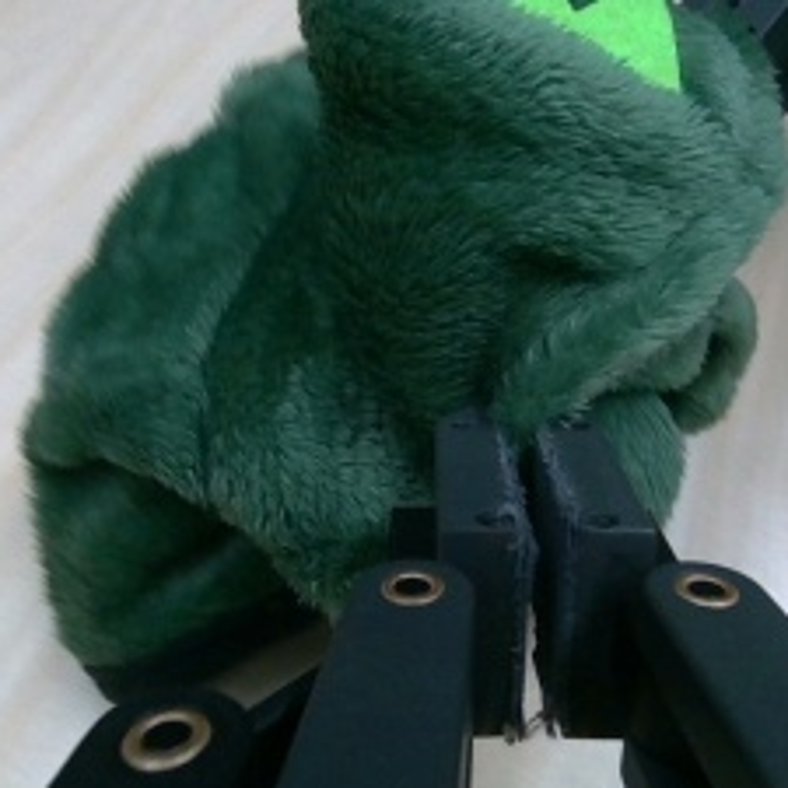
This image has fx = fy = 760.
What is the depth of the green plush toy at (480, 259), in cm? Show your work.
Actual span ≈ 12.2 cm
Edge pixels: (37, 402), (787, 161)
Apparent span = √((787 - 37)² + (402 - 161)²) = 788 px
Distance = focal length × actual span / apparent span = 760 × 12.2 / 788 = 11.8 cm
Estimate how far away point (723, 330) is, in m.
0.125
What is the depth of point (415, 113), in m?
0.097
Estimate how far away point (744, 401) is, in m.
0.200
